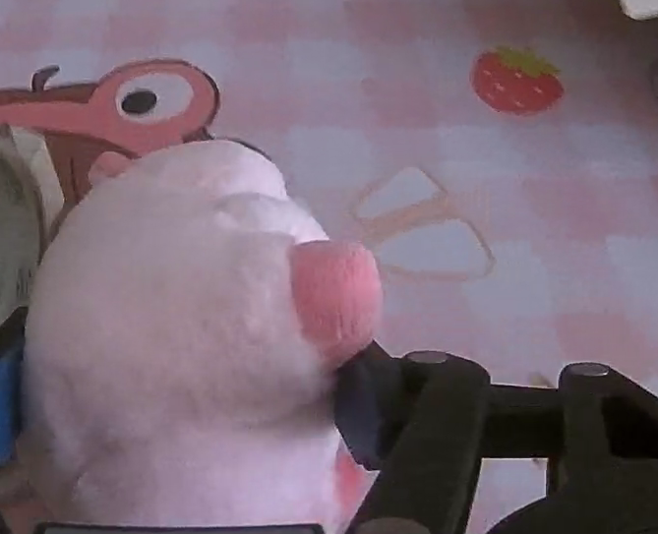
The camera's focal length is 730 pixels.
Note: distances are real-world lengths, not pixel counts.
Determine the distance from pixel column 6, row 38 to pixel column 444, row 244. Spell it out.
Twenty centimetres

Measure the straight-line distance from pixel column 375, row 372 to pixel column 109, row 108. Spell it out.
Nineteen centimetres

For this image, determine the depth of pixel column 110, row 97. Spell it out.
Twenty-six centimetres

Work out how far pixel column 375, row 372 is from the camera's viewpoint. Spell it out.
Ten centimetres

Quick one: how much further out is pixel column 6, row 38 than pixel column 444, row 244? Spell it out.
Five centimetres

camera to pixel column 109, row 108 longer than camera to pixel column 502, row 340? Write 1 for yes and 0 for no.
1

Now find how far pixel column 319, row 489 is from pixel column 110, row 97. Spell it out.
Twenty centimetres

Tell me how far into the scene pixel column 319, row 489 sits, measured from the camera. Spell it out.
Eleven centimetres

